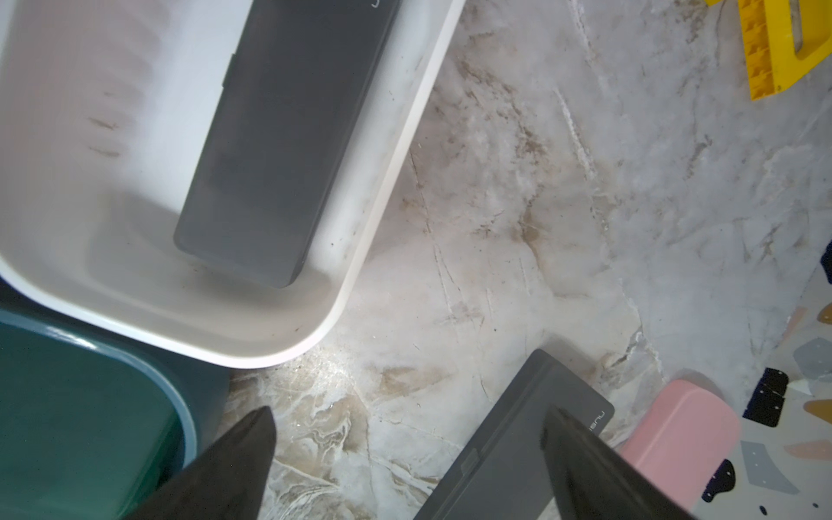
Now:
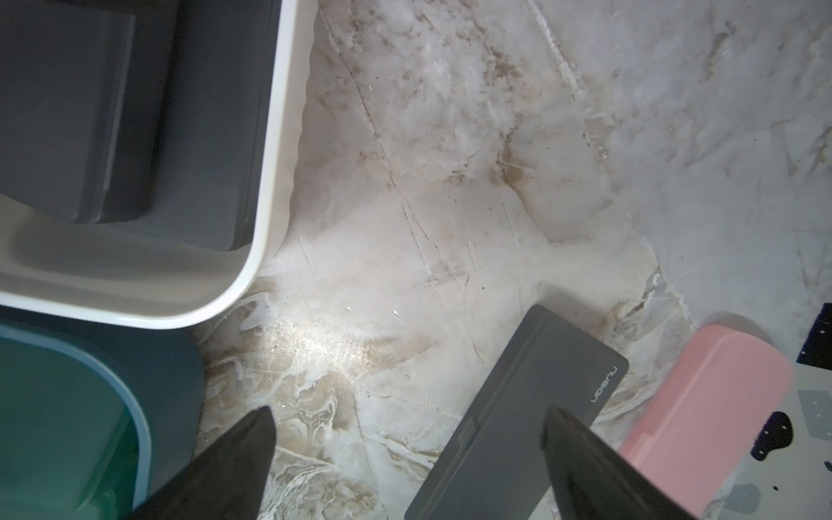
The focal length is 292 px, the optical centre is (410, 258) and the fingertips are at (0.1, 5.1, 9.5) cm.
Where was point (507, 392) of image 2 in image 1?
[511, 427]
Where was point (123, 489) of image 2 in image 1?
[147, 493]
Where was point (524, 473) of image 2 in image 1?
[519, 503]
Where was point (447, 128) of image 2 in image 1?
[480, 188]
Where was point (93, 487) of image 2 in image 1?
[132, 494]
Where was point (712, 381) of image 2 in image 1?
[677, 429]
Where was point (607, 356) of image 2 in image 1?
[596, 400]
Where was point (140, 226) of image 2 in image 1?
[206, 252]
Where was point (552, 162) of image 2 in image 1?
[563, 227]
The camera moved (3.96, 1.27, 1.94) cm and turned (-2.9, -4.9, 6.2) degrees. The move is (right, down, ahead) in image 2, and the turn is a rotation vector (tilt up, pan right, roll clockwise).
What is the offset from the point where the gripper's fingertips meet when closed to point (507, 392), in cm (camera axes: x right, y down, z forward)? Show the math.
Same point in image 1: (511, 427)
Lens distortion: small
Corrected for the turn = (511, 427) rotated by (2.9, 4.9, -6.2) degrees = (554, 400)
Disparity in x = 554 - 507 = 47 px
Pixels from centre = 554 - 410 = 144 px
Depth = (focal length · move right - pixels from centre · move ahead) / disparity = (292 · 3.96 - 144 · 1.94) / 47 = (1156.32 - 279.36) / 47 = 876.96 / 47 = 18.7 cm
Right of the camera ≈ 6.2 cm
Down from the camera ≈ 8.0 cm
Offset = (right, down, depth) - fingertips = (6.2, 8.0, 18.7) - (0.1, 5.1, 9.5) = (6.1, 2.9, 9.2) cm
Between the fingers? no
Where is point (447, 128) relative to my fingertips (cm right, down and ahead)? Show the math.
Same point in image 1: (480, 188)
Lens distortion: small
Corrected for the turn = (480, 188) rotated by (2.9, 4.9, -6.2) degrees = (499, 161)
Disparity in x = 499 - 447 = 52 px
Pixels from centre = 499 - 410 = 89 px
Depth = (focal length · move right - pixels from centre · move ahead) / disparity = (292 · 3.96 - 89 · 1.94) / 52 = (1156.32 - 172.66) / 52 = 983.66 / 52 = 18.9 cm
Right of the camera ≈ 2.5 cm
Down from the camera ≈ -7.9 cm
Offset = (right, down, depth) - fingertips = (2.5, -7.9, 18.9) - (0.1, 5.1, 9.5) = (2.4, -13.0, 9.4) cm
Between the fingers? no
